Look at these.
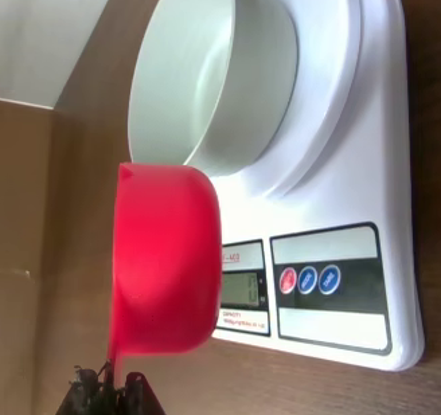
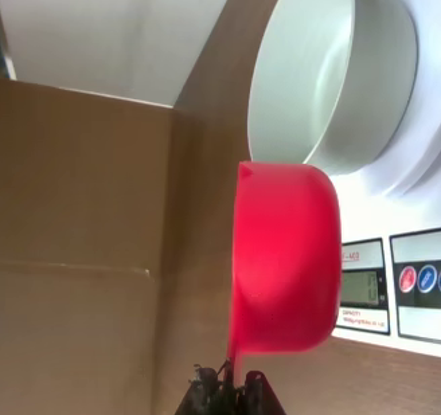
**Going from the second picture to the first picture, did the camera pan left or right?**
right

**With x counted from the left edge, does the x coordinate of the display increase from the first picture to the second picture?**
yes

